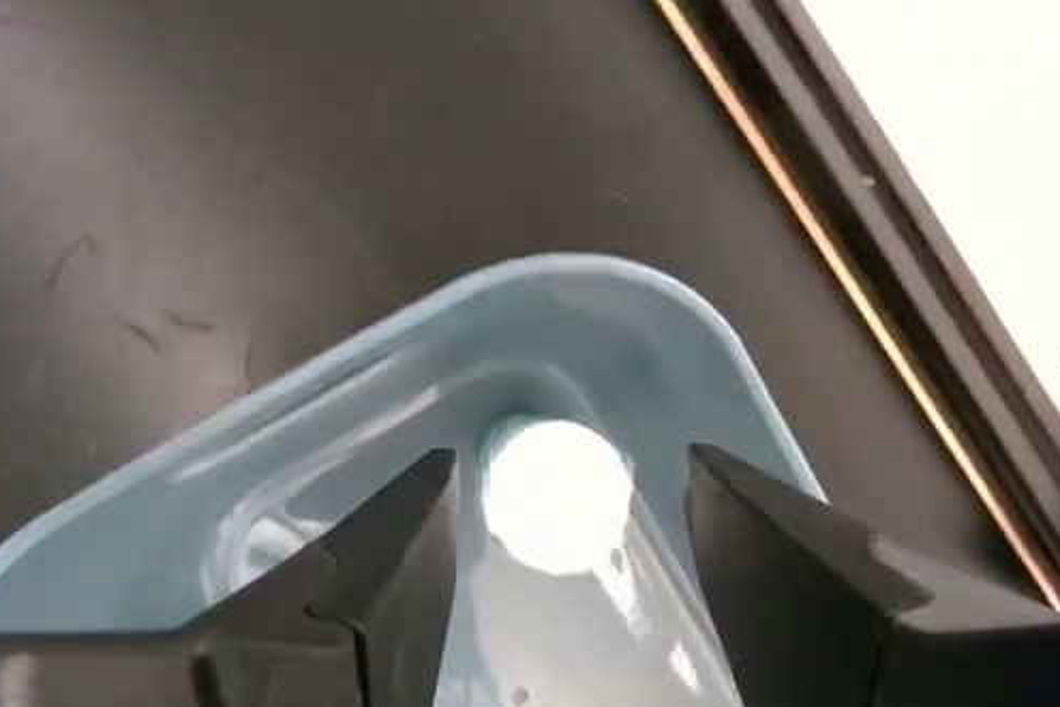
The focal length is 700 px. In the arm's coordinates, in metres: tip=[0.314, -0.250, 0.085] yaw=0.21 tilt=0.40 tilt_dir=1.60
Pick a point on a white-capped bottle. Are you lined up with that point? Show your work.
White-capped bottle: at (553, 491)
Going straight down, the gripper lands at: (565, 468)
Error right in the image ≈ -0.003 m
Error up in the image ≈ -0.004 m
Image right, in the arm's axes = (cos(yaw), sin(yaw)) = (cos(0.21), sin(0.21)) = (0.978, 0.208)
Image up, in the arm's axes = (-sin(yaw), cos(yaw)) = (-0.208, 0.978)
Move = error right × image right + error up × image up = -0.003 × (0.978, 0.208) + (-0.004) × (-0.208, 0.978) = (-0.002, -0.005) m
New position = tip + move = (0.314, -0.250) + (-0.002, -0.005) = (0.312, -0.255) m
Length of the move = √((-0.002)² + (-0.005)²) = 0.005 m
Lined up (within 0.02 m)? 0.005 < 0.02, so yes
